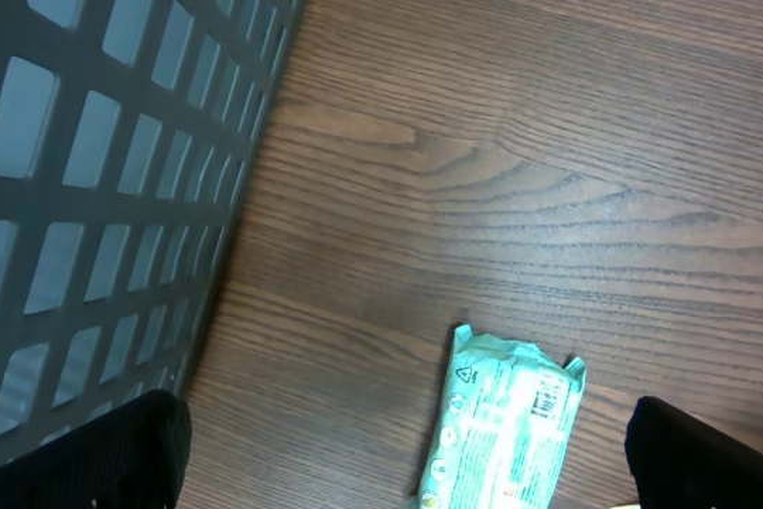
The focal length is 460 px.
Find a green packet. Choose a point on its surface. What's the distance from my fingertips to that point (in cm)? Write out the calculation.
Where the fingertips would meet: at (396, 417), depth ~ 9.5 cm
Green packet: at (510, 393), depth ~ 25.8 cm
Forward = object depth - fingertip depth = 25.8 - 9.5 = 16.3 cm
Right of the fingertips ~ 6.3 cm
Down from the fingertips ~ 4.4 cm
Distance = sqrt(forward**2 + right**2 + down**2) = sqrt(16.3**2 + 6.3**2 + 4.4**2) = 18.0 cm
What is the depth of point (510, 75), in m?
0.277
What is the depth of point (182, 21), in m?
0.151
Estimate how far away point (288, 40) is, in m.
0.257
